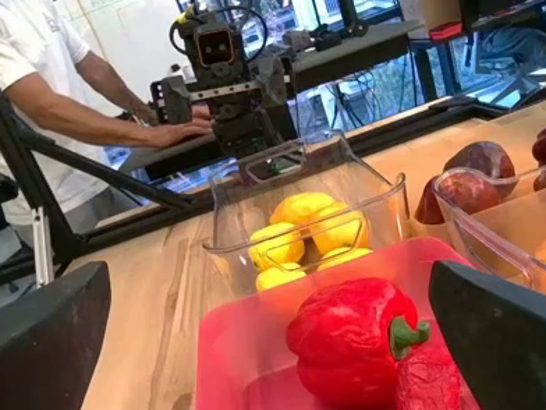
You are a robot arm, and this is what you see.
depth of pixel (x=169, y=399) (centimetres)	37
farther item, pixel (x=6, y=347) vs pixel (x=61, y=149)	pixel (x=61, y=149)
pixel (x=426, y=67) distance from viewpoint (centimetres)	274
